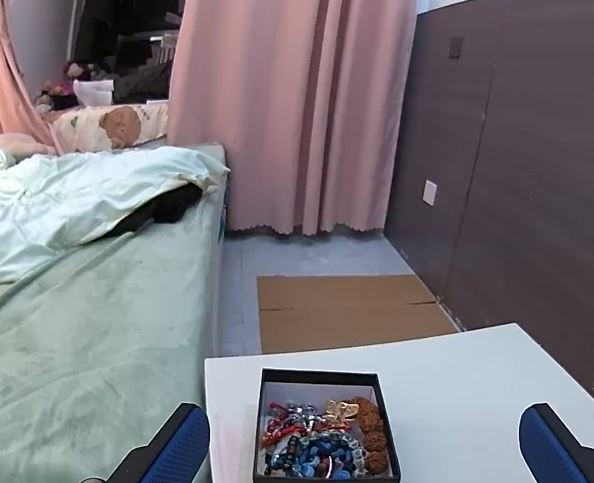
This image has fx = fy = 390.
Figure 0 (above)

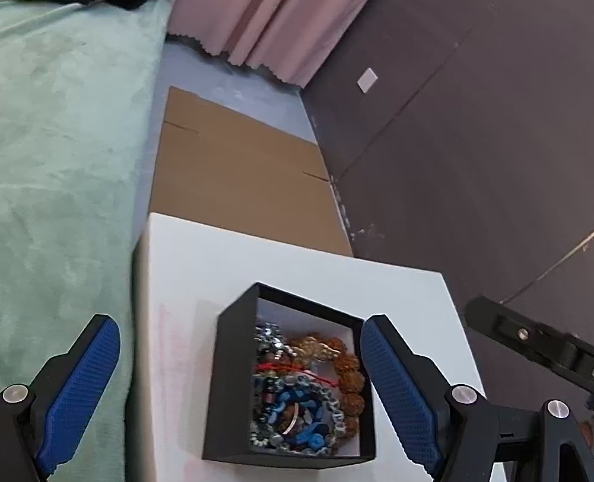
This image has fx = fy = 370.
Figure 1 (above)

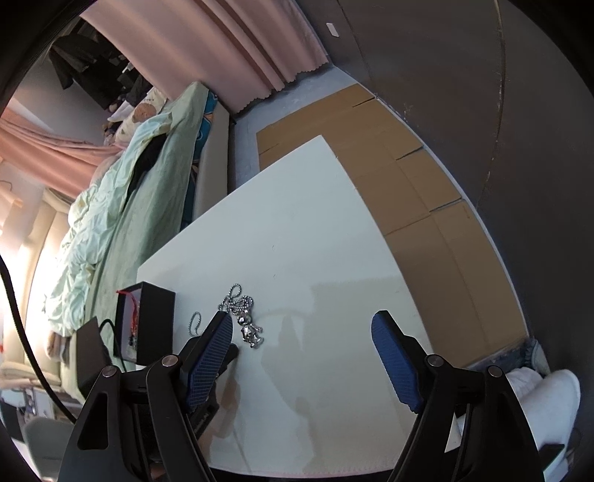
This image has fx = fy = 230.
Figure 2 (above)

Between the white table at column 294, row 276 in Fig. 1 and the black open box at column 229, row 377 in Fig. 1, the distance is 150 mm.
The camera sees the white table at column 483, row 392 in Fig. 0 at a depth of 360 mm.
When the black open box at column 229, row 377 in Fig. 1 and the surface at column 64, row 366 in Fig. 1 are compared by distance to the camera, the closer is the surface at column 64, row 366 in Fig. 1.
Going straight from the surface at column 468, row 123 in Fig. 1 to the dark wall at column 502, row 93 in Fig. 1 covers 139 mm.
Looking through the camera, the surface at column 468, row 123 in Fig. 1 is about 907 mm away.
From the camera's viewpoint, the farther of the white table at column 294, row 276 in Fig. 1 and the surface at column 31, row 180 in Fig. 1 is the white table at column 294, row 276 in Fig. 1.
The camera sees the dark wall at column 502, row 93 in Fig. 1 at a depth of 820 mm.
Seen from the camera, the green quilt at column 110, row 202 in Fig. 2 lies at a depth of 591 mm.
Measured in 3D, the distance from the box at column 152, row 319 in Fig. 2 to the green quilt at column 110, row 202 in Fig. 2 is 654 mm.
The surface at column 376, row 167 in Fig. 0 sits 1704 mm from the camera.
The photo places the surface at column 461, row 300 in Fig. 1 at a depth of 834 mm.
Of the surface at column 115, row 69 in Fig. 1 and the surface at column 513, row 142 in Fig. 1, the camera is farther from the surface at column 513, row 142 in Fig. 1.
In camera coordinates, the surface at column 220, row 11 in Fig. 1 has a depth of 1250 mm.
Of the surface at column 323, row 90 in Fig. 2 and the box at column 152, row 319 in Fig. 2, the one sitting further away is the surface at column 323, row 90 in Fig. 2.
